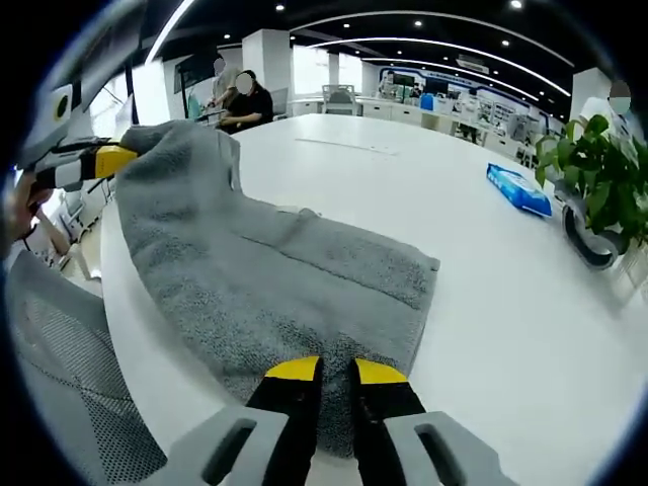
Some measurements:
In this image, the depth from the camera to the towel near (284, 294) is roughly 150 mm.
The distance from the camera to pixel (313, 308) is 139 mm.
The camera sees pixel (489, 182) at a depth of 368 mm.
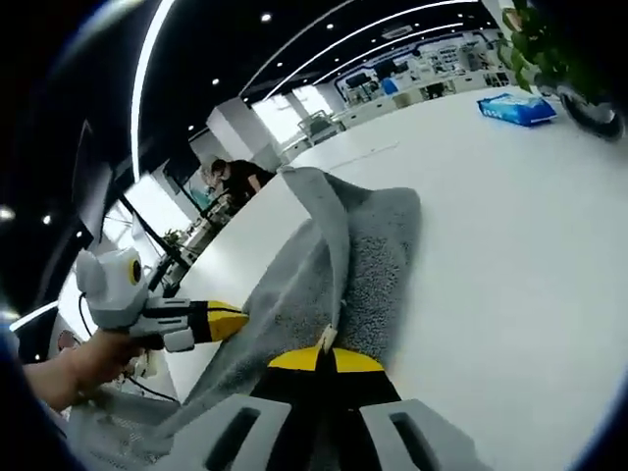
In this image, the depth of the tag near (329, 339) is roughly 111 mm.
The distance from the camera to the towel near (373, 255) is 150 mm.
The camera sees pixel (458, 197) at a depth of 172 mm.
